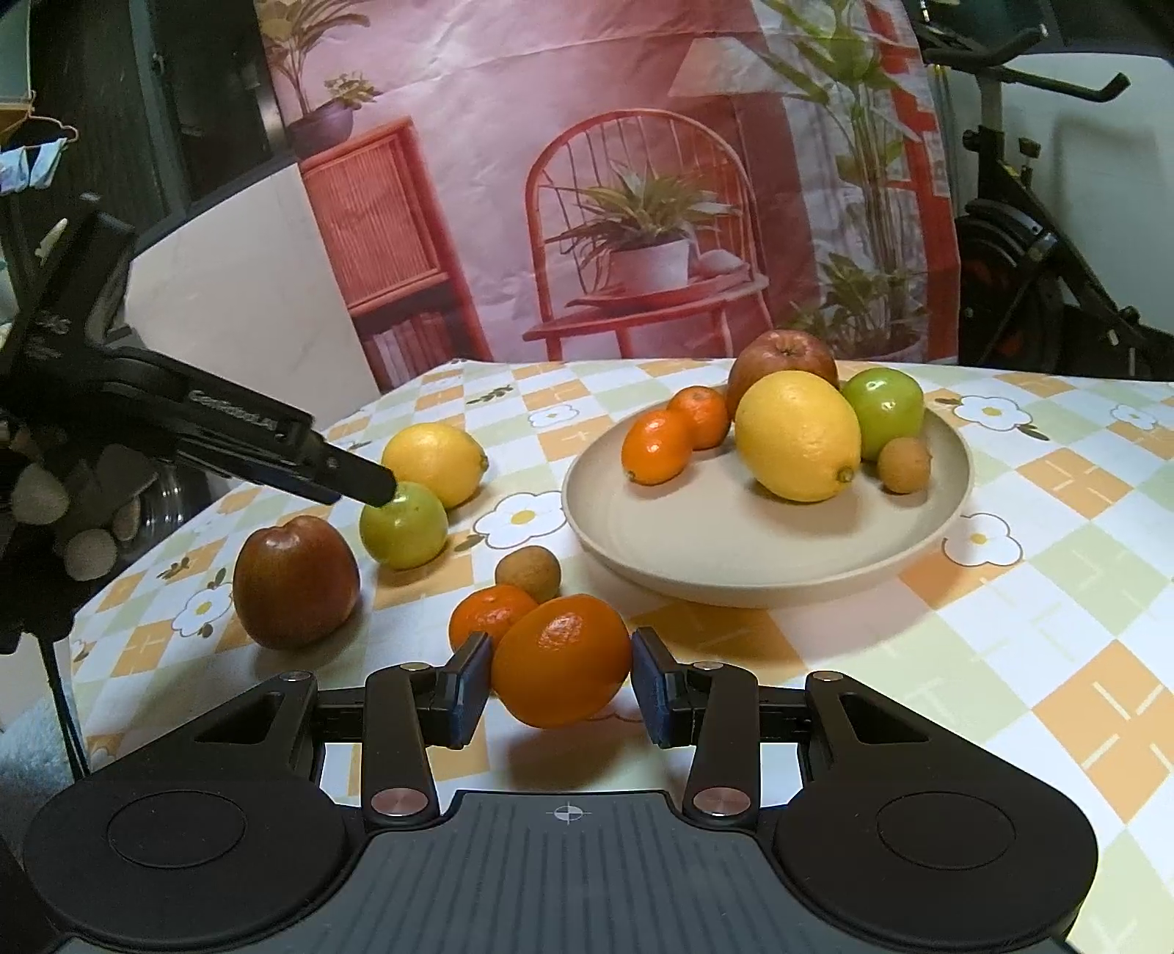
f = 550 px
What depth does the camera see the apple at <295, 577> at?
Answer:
Approx. 0.224 m
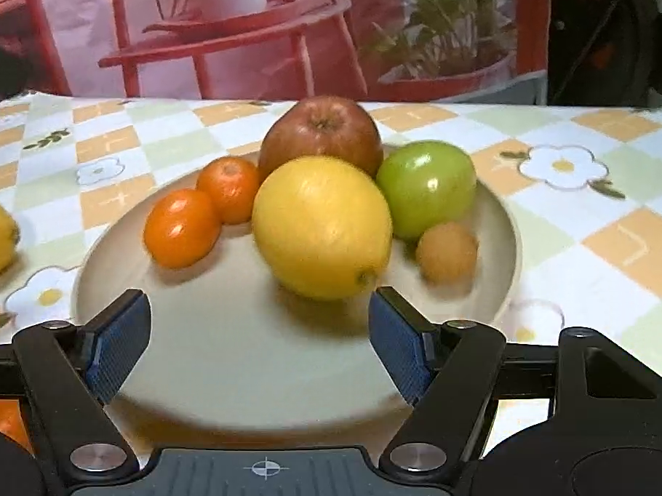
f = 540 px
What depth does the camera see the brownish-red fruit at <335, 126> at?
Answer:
Approx. 0.257 m
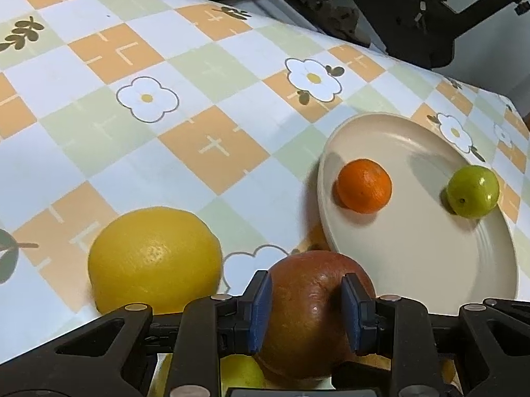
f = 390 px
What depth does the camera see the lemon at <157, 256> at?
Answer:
Approx. 0.143 m
